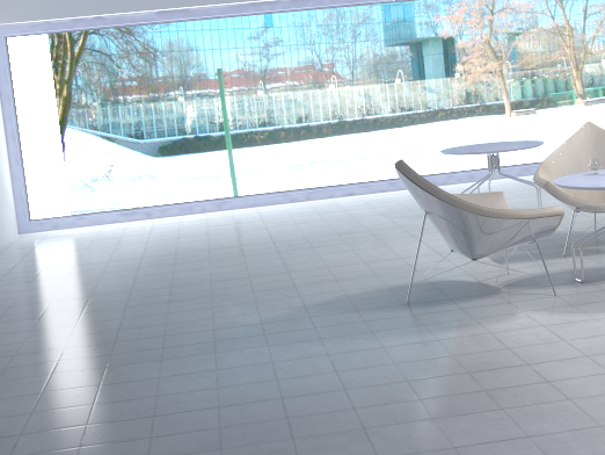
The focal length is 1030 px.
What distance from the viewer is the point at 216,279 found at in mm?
6684

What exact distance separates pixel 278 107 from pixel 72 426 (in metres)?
8.10

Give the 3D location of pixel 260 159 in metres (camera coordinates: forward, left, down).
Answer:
(11.85, 0.48, -0.78)

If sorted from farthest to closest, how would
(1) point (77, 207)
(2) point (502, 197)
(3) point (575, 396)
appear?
(1) point (77, 207)
(2) point (502, 197)
(3) point (575, 396)

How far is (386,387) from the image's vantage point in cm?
406

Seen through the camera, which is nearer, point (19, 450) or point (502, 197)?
point (19, 450)

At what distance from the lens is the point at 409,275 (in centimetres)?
614

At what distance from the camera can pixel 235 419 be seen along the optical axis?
153 inches

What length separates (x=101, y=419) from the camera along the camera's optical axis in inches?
160

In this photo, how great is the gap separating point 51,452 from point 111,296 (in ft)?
9.10

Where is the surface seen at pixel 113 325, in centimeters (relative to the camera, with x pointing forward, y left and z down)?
(566, 103, 53)

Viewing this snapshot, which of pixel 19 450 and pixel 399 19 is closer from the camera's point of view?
pixel 19 450

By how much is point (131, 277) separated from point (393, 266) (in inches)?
72.0

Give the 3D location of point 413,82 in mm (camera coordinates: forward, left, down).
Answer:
(11906, -1294, -1685)

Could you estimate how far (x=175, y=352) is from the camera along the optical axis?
4951mm

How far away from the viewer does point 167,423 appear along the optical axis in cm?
392

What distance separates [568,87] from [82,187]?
5.79m

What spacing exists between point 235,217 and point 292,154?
244 cm

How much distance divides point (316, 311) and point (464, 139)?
6995mm

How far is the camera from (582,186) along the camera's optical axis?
5277mm

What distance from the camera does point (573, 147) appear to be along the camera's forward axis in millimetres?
6692

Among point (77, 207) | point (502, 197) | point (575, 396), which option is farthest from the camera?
point (77, 207)

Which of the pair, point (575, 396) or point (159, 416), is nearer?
point (575, 396)
